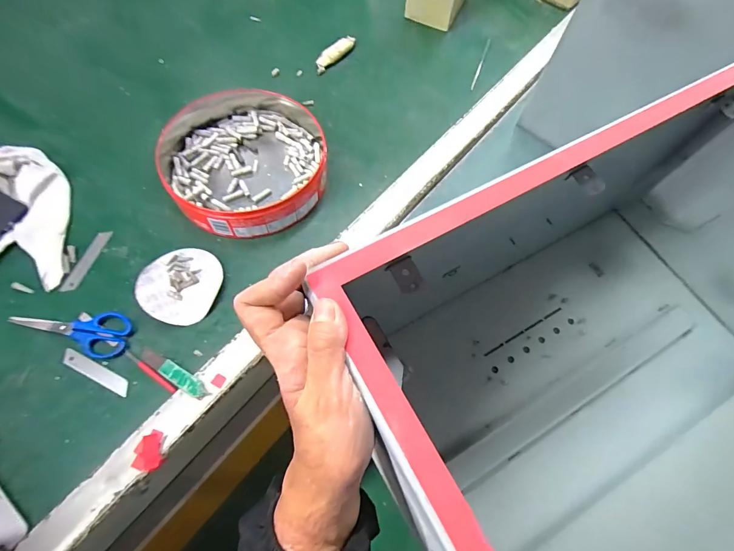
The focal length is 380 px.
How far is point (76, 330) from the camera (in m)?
0.51
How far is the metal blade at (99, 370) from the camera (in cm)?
49.8
